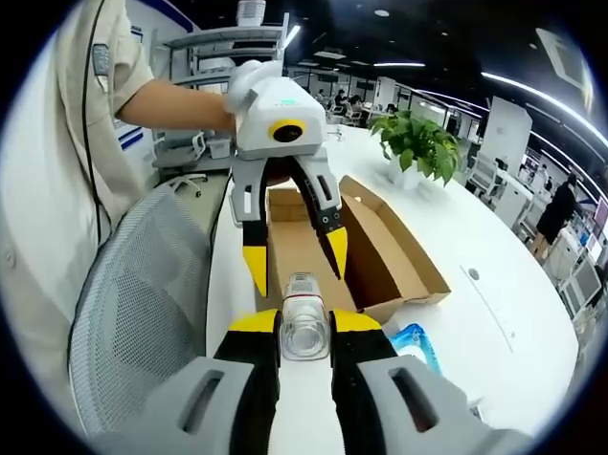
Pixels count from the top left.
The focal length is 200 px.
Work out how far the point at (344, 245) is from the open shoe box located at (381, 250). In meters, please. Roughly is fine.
I get 0.15 m.
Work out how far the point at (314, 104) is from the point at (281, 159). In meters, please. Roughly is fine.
I get 0.08 m.
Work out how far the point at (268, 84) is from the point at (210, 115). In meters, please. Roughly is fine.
I get 0.14 m.
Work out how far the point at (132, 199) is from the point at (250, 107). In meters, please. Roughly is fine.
I get 2.14 m.
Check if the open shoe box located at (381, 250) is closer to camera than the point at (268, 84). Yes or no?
No.
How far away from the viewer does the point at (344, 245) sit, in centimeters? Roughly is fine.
Roughly 19 cm.
